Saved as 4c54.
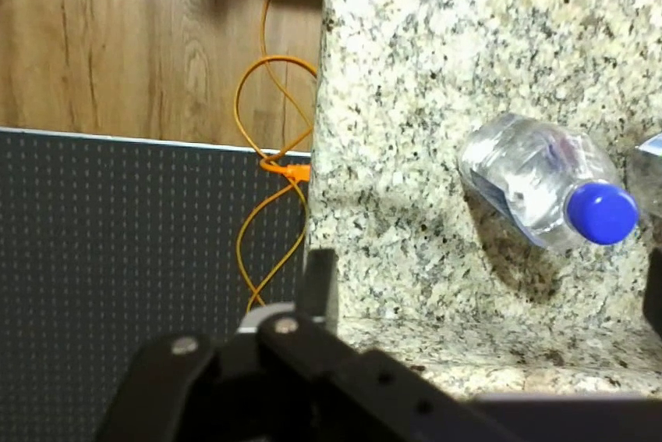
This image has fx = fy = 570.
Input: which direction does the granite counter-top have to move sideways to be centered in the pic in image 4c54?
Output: left
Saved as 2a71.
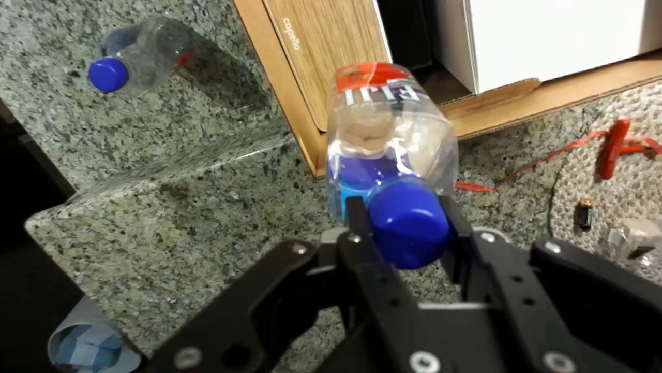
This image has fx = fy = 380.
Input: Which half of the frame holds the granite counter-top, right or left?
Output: left
